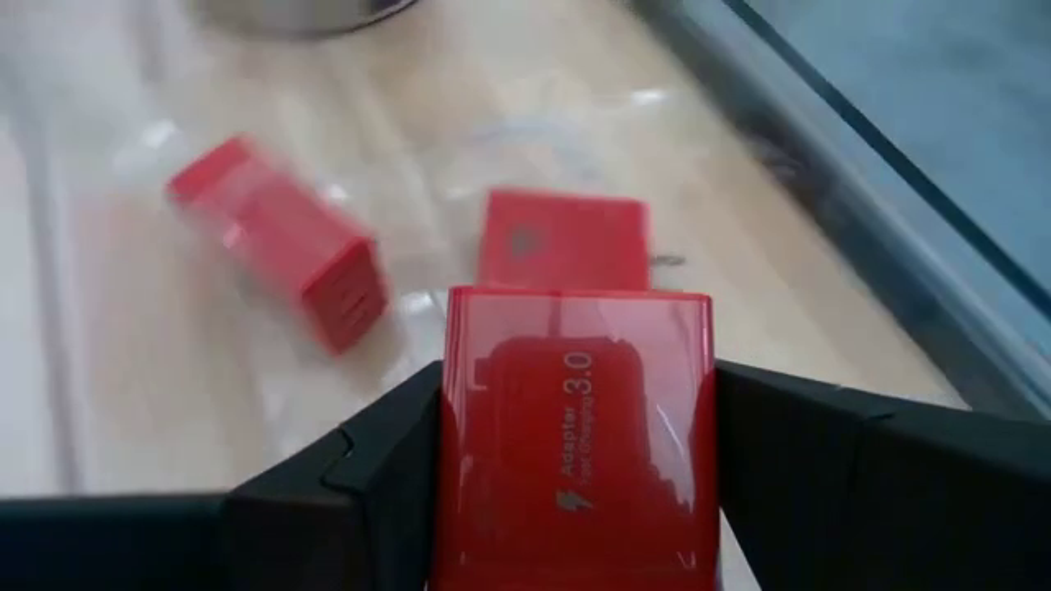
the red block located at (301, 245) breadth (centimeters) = 2.8
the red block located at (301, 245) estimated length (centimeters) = 6.8
